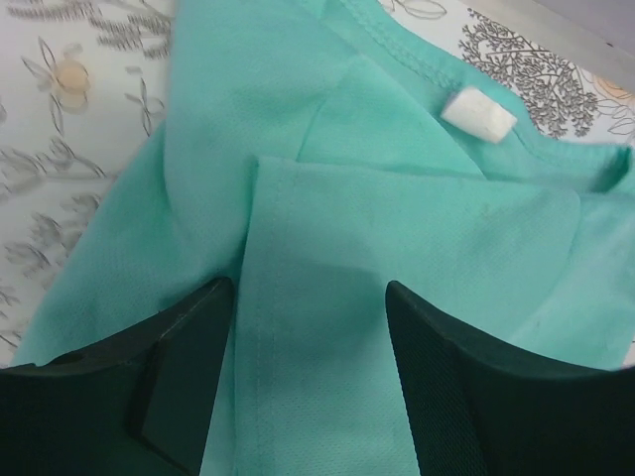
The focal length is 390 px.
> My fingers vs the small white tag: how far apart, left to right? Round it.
0.07 metres to the right
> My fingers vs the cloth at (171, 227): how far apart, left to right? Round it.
0.05 metres to the left
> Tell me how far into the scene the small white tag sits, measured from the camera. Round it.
around 0.17 metres
